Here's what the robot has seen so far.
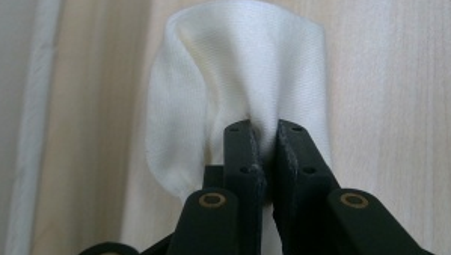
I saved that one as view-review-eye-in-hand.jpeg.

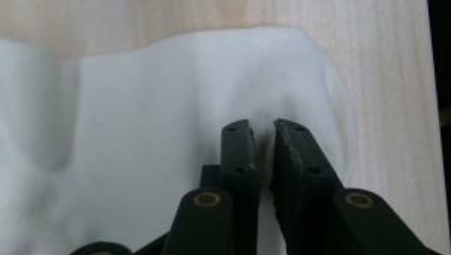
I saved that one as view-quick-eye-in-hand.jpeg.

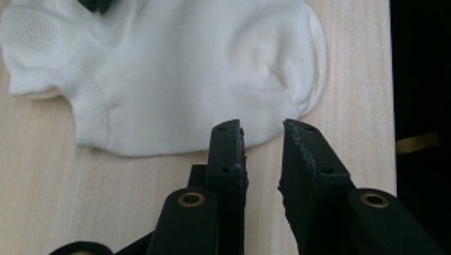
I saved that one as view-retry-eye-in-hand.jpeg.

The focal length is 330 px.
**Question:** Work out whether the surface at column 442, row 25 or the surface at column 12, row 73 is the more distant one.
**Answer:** The surface at column 442, row 25.

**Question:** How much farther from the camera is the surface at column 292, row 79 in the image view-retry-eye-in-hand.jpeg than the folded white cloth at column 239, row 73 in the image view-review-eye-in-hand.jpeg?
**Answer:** 0.051 m.

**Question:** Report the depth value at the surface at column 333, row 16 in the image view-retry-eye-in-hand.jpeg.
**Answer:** 0.159 m.

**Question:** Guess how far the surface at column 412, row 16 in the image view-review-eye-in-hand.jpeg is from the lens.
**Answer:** 0.132 m.

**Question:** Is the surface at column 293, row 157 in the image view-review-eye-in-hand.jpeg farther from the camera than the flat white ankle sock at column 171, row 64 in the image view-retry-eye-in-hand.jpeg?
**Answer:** Nope.

